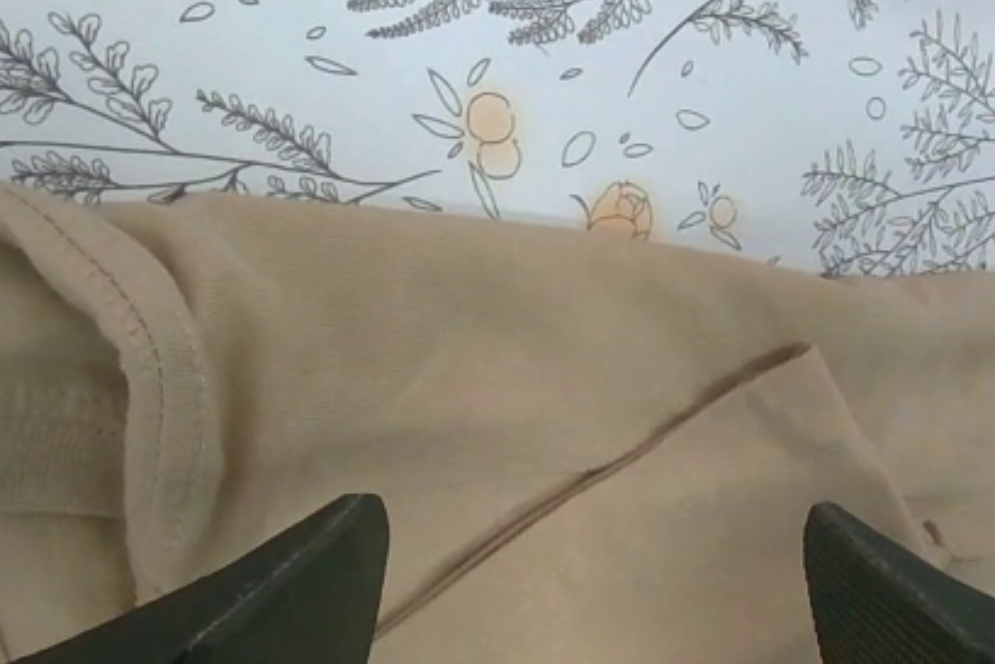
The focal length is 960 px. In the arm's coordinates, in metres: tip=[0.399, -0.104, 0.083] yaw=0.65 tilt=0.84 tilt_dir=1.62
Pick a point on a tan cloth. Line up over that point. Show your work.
Tan cloth: pixel (93, 402)
Going straight down, the gripper lands at: (437, 440)
Offset right in the picture ≈ -0.063 m
Offset up in the picture ≈ 0.016 m
Picture right, in the arm's axes = (cos(yaw), sin(yaw)) = (cos(0.65), sin(0.65)) = (0.796, 0.605)
Picture up, in the arm's axes = (-sin(yaw), cos(yaw)) = (-0.605, 0.796)
Move = offset right × picture right + offset up × picture up = -0.063 × (0.796, 0.605) + 0.016 × (-0.605, 0.796) = (-0.060, -0.025) m
New position = tip + move = (0.399, -0.104) + (-0.060, -0.025) = (0.339, -0.129) m
Length of the move = √((-0.060)² + (-0.025)²) = 0.065 m
Lined up before the move (within 0.02 m)? 0.065 ≥ 0.02, so no
